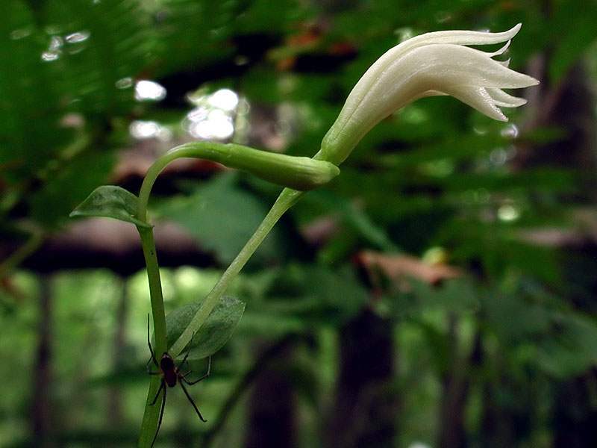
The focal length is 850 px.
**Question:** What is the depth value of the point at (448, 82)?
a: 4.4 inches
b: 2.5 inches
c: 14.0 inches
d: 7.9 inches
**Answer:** b

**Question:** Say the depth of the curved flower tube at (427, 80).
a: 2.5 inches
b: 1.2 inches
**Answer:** a

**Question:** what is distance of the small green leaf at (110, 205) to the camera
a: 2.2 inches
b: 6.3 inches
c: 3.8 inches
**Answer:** a

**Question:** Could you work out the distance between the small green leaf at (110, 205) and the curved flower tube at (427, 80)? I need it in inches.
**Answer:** 1.0 inches

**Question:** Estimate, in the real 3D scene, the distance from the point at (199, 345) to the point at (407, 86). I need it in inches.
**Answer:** 1.0 inches

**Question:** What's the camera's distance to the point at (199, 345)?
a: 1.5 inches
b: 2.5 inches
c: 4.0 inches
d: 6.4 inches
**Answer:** b

